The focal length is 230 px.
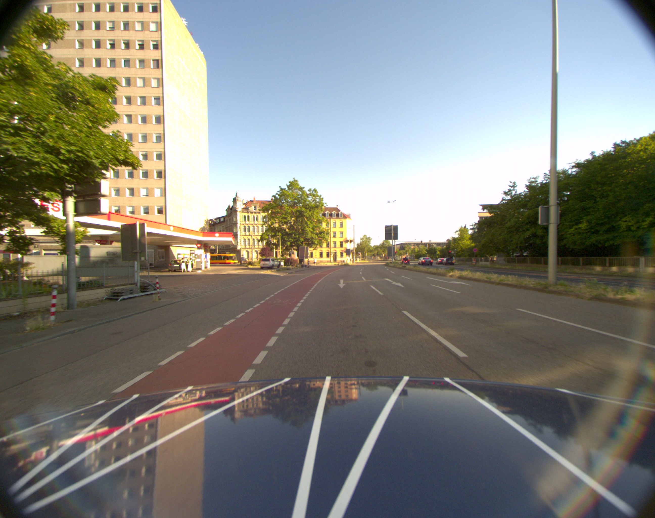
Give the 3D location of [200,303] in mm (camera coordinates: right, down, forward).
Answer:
(-5145, 1676, 9246)

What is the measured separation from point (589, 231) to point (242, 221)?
76094 mm

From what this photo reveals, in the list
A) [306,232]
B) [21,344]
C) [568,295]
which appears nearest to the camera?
[21,344]

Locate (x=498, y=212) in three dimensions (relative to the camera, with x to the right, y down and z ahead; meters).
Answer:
(23.24, -6.74, 31.44)

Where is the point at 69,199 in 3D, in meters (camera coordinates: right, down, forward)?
(-8.06, -1.91, 7.14)

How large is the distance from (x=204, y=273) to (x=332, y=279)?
14.8m

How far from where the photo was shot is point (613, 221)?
61.9 ft

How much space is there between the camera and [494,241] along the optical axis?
33738 mm

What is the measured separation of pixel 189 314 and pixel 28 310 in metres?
4.26

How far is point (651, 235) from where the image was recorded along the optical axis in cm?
1644

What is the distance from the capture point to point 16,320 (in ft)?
20.8

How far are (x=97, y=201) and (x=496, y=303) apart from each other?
13404mm

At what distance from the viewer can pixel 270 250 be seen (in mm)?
41750

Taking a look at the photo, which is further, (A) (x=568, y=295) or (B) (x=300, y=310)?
(A) (x=568, y=295)

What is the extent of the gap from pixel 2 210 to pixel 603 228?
34.4 metres

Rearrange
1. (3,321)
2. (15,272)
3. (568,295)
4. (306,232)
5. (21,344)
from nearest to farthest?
(21,344) → (3,321) → (568,295) → (15,272) → (306,232)

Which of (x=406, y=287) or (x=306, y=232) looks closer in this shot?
(x=406, y=287)

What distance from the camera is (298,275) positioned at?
24.2 metres

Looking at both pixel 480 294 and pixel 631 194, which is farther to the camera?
pixel 631 194

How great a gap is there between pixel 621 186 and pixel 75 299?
117 feet

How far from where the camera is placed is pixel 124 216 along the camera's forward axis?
15736 millimetres

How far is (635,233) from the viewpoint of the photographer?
17657mm

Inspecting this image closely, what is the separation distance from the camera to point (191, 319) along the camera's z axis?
6843 mm
